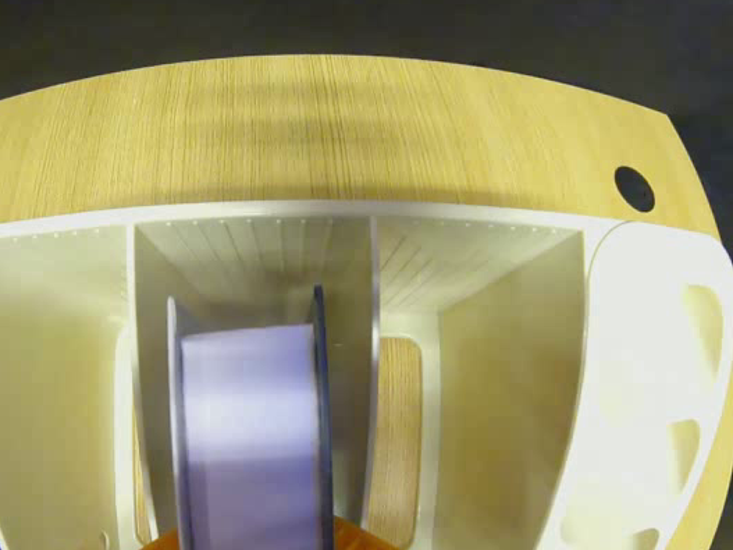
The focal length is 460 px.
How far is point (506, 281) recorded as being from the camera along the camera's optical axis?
0.208 meters

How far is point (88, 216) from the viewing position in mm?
120

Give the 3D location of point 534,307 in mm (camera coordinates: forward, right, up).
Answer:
(186, 74, -13)

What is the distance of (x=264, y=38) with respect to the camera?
340mm

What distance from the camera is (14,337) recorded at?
0.157 m

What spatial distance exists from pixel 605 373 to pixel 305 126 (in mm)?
298

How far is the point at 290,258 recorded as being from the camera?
16.6 centimetres

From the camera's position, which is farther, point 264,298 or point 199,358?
point 264,298

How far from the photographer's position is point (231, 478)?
0.093 m

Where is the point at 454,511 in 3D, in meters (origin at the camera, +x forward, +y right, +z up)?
(0.250, 0.066, -0.166)

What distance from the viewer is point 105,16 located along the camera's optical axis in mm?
253

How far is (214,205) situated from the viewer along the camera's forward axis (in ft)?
0.415

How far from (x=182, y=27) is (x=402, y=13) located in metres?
0.178

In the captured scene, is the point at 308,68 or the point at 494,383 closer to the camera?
the point at 494,383

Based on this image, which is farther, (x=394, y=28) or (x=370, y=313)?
(x=394, y=28)

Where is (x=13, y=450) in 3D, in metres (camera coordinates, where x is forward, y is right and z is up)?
(0.142, -0.157, -0.088)

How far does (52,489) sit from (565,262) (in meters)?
0.273

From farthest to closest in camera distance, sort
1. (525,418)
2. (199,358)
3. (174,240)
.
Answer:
(525,418), (174,240), (199,358)

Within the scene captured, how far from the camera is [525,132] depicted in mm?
381

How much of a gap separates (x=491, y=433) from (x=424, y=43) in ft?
1.190

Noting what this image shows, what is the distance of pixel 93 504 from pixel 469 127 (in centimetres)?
43.8

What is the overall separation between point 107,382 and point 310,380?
219 millimetres

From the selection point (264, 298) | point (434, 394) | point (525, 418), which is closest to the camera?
point (525, 418)
